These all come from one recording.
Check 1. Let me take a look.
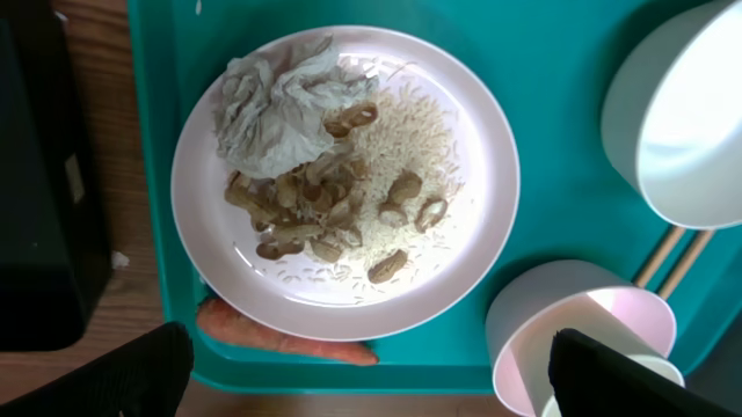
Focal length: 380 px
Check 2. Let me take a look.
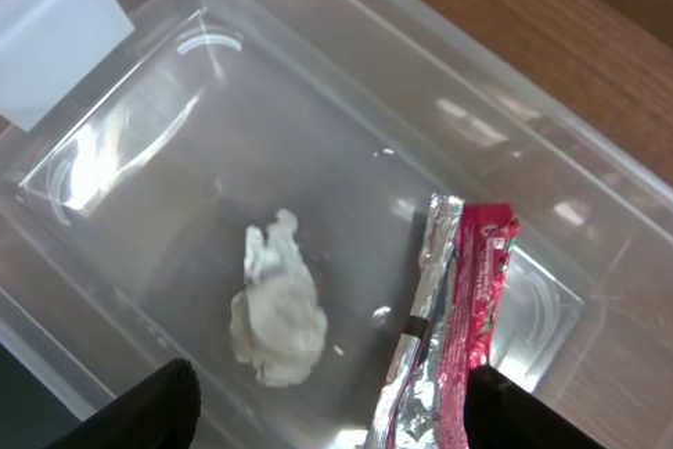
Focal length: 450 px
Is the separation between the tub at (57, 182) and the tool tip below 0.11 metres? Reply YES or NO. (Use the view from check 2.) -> NO
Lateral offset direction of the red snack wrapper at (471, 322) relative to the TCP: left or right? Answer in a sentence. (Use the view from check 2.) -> Relative to the gripper, the red snack wrapper at (471, 322) is on the right.
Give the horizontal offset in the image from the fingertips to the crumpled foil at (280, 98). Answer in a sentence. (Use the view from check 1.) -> The side offset from the fingertips to the crumpled foil at (280, 98) works out to 0.04 metres to the left.
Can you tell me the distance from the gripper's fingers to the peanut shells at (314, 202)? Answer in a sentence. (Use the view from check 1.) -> The peanut shells at (314, 202) sit 0.10 metres from the gripper's fingertips.
